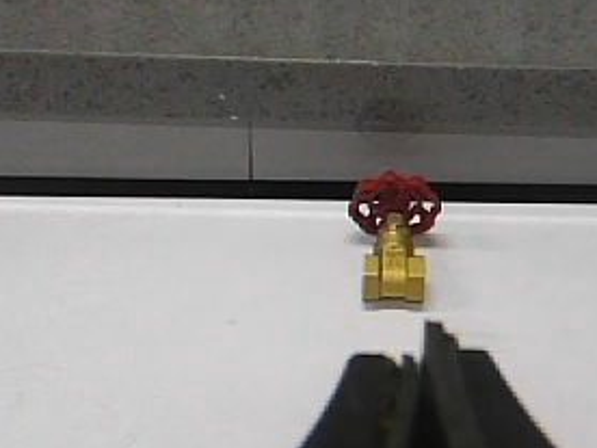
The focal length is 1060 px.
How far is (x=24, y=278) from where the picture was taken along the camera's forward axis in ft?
1.970

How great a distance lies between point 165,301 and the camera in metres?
0.580

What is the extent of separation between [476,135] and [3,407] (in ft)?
0.985

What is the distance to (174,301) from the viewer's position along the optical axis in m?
0.580

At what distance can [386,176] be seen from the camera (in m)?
0.598

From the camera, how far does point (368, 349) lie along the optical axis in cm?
53.6

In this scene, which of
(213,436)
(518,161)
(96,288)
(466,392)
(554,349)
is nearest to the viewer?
(466,392)

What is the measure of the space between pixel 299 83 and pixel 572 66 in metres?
0.157

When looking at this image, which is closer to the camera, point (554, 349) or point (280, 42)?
point (554, 349)

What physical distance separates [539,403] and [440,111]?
0.189 meters

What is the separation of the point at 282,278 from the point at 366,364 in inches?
18.61

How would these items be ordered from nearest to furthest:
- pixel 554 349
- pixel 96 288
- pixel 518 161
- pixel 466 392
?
pixel 466 392 < pixel 554 349 < pixel 96 288 < pixel 518 161

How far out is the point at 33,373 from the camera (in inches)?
21.11

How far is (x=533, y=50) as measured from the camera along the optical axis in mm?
609

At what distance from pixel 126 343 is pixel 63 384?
38 millimetres

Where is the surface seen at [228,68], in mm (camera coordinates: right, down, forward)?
(-40, -88, 606)

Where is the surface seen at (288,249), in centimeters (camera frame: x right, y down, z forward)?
(-0.5, 1.5, 61.6)

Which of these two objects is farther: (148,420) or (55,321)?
(55,321)

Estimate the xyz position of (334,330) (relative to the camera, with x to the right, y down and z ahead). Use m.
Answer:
(0.019, 0.055, 0.556)

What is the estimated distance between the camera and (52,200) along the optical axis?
26.11 inches

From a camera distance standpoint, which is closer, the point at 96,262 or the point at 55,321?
the point at 55,321

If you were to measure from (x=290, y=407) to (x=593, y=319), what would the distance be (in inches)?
6.74

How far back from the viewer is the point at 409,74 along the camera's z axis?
0.601 meters
